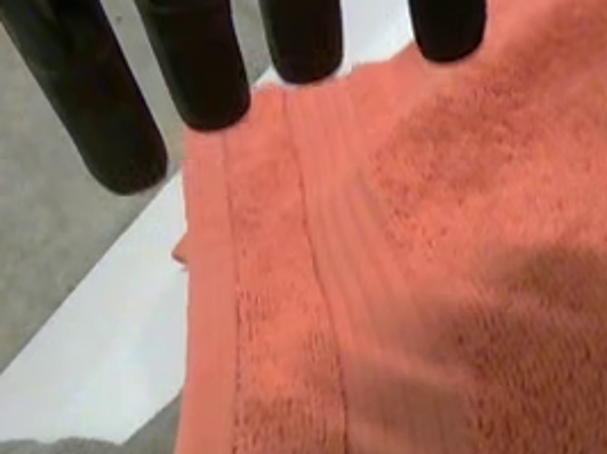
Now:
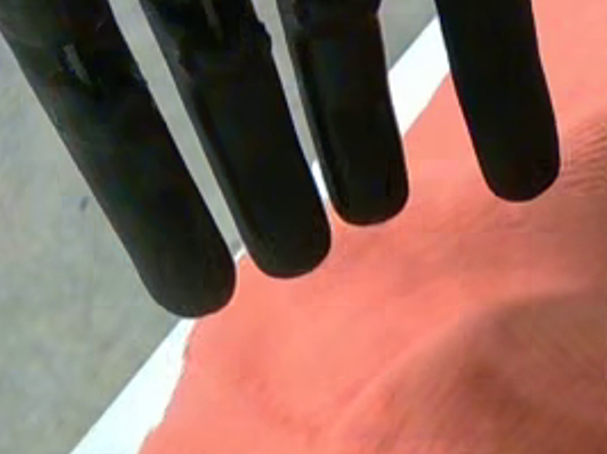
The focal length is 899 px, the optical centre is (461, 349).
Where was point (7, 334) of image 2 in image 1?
out of view
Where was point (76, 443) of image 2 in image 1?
out of view
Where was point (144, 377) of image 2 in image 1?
[32, 355]
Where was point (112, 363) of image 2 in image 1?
out of view
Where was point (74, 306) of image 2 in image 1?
out of view
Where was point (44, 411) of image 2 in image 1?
out of view
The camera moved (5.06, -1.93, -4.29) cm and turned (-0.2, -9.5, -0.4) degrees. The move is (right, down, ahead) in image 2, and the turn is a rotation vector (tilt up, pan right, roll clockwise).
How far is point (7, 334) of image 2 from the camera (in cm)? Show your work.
In image 1: out of view, so can't triangulate
Estimated depth ≈ 60.3 cm
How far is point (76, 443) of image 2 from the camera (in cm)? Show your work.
In image 1: out of view, so can't triangulate
Estimated depth ≈ 63.2 cm
